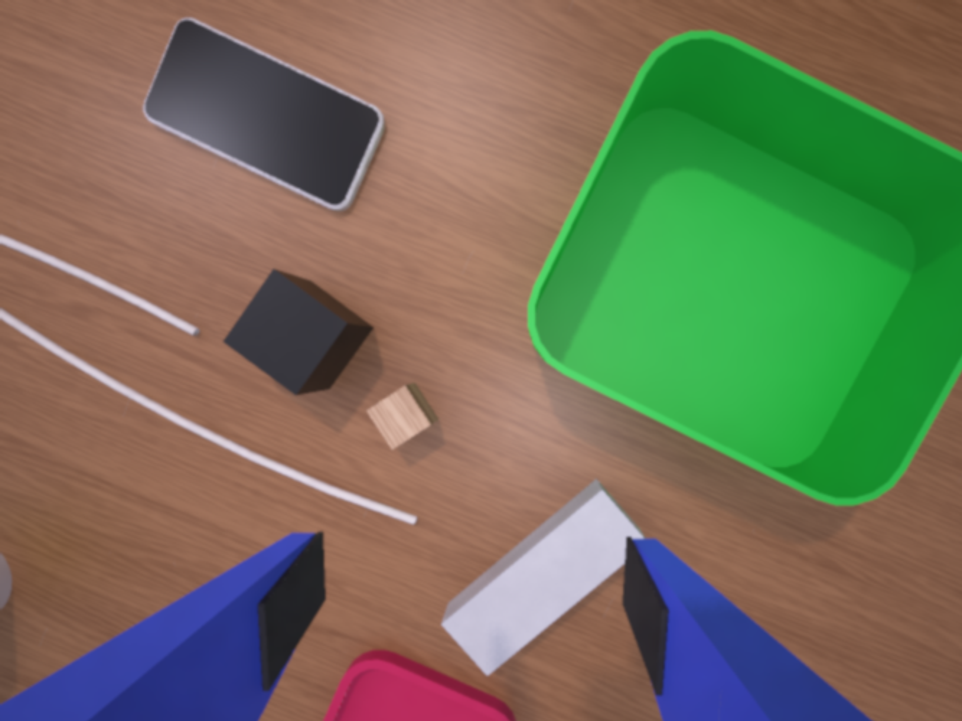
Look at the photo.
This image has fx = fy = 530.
[request] What lateral offset separates the bin at x=776, y=268 from the gripper's fingertips?
(A) right 0.175 m
(B) left 0.175 m
[reply] (A) right 0.175 m
[request] In the gripper's frame of reference, is the bin at x=776, y=268 up or down from the jaws' axis, and how much?
(A) up 0.084 m
(B) down 0.084 m
[reply] (A) up 0.084 m
[request] Would the block at x=541, y=577 remain out ahead of the end effector after it moves 0.4 m forward?
(A) Yes
(B) No
[reply] (B) No
[request] Are you pointing at the cube at x=403, y=414 closely enough that the miss is under 0.03 m?
(A) Yes
(B) No
[reply] (B) No
[request] how far should the hand go to the side and up or down to be in front of the block at x=541, y=577
(A) left 0.027 m; down 0.102 m
(B) right 0.027 m; up 0.102 m
(C) left 0.027 m; up 0.102 m
(D) right 0.027 m; down 0.102 m
[reply] (D) right 0.027 m; down 0.102 m
